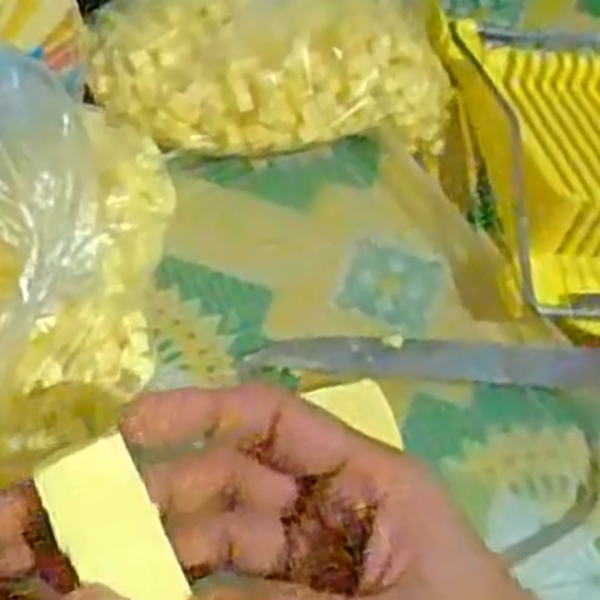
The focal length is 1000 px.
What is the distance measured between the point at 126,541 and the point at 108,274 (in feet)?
0.50

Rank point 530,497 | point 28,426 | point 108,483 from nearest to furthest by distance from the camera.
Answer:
1. point 108,483
2. point 28,426
3. point 530,497

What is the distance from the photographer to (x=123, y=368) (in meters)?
0.40

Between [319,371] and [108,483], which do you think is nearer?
[108,483]

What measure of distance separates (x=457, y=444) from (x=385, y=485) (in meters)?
0.15

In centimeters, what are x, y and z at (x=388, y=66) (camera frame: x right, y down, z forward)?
(4.1, -11.0, 47.1)

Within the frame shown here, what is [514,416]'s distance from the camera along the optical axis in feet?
1.45

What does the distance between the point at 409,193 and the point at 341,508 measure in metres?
0.24

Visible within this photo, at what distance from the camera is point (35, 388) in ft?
1.26

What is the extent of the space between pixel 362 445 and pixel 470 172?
0.25 metres

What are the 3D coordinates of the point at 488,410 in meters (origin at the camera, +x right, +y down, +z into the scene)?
(0.079, 0.047, 0.441)

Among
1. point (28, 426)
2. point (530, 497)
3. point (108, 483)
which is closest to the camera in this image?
point (108, 483)

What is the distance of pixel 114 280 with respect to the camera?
399 millimetres

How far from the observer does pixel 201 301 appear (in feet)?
1.50

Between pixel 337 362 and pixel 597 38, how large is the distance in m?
0.25

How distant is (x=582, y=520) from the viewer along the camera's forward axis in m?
0.42

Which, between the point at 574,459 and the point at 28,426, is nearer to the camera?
the point at 28,426

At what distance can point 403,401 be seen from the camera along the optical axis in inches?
17.17

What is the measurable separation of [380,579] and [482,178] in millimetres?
275

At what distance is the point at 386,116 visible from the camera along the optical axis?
1.583 feet

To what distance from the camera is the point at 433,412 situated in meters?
0.44

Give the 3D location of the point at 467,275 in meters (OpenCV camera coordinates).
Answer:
(0.077, -0.012, 0.477)

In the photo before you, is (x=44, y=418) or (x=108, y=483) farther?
(x=44, y=418)
